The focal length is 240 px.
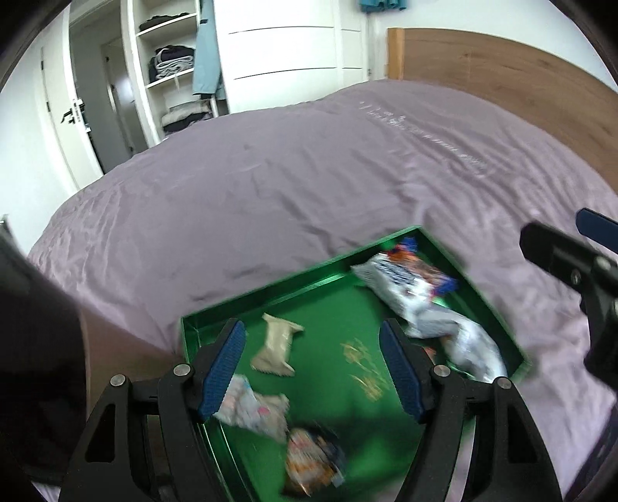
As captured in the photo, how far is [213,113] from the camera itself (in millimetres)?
1107

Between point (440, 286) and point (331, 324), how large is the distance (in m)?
0.116

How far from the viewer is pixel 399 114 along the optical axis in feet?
1.993

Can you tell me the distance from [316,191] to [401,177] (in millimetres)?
149

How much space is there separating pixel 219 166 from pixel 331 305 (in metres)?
0.400

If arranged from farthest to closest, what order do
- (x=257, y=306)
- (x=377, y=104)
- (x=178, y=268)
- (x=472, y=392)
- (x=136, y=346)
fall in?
(x=377, y=104) → (x=178, y=268) → (x=257, y=306) → (x=136, y=346) → (x=472, y=392)

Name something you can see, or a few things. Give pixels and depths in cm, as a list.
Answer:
- orange pack [313,463]: 12.6 cm
- green tray [247,299]: 23.6 cm
- beige bar [276,346]: 20.2 cm
- silver wrapper [471,348]: 16.7 cm

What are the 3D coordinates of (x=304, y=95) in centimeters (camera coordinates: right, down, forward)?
(-2.4, -97.6, 116.2)

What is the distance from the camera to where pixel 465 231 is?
0.280 meters

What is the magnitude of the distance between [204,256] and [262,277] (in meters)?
0.091

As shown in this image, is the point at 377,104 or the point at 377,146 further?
the point at 377,104

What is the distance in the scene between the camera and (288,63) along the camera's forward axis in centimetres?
98.0

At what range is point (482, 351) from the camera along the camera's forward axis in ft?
0.525

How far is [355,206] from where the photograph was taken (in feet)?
1.080

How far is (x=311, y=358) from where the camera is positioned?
213mm

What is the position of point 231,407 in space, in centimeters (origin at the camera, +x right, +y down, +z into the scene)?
(-6.7, 12.6, 16.8)

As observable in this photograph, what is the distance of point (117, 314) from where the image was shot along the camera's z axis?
238mm

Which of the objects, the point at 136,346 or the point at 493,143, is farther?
the point at 493,143
